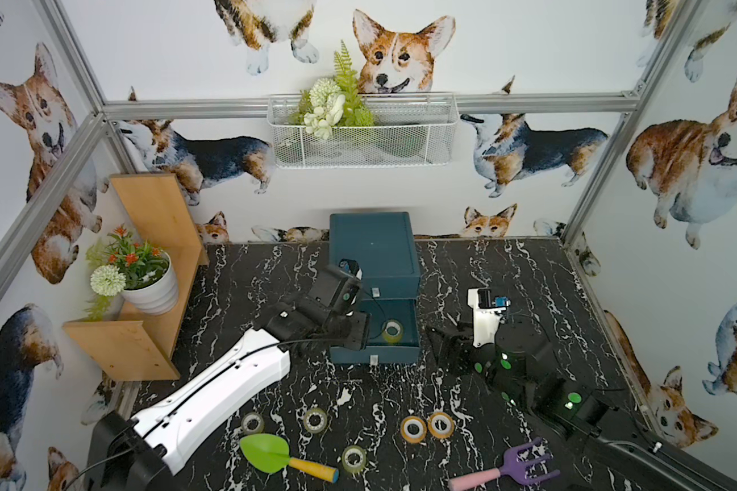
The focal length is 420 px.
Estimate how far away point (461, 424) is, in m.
0.90
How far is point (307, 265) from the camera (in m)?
1.19
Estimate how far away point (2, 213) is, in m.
0.71
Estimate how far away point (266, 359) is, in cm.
51.2
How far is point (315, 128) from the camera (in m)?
0.83
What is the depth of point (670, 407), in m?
0.91
